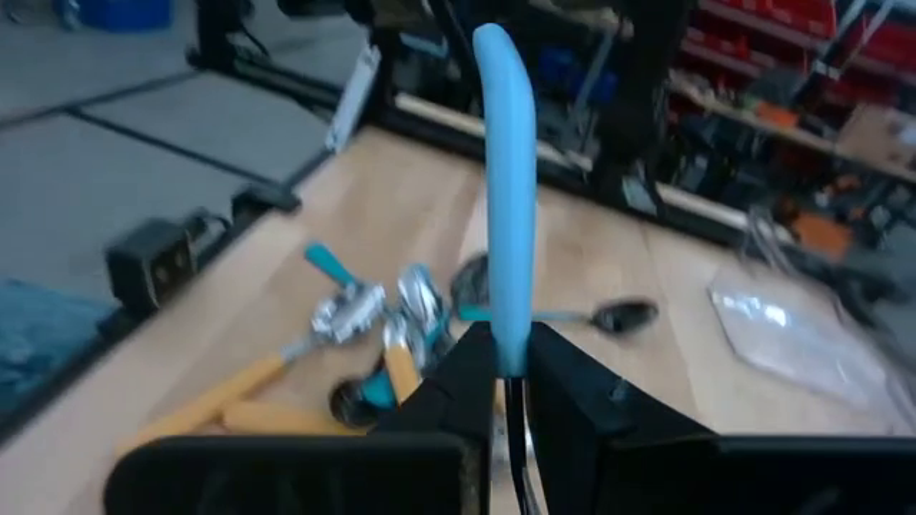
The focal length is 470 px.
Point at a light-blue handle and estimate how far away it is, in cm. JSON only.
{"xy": [504, 73], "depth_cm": 11.0}
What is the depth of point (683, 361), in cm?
44.0
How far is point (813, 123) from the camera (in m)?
2.596
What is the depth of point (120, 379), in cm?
26.8
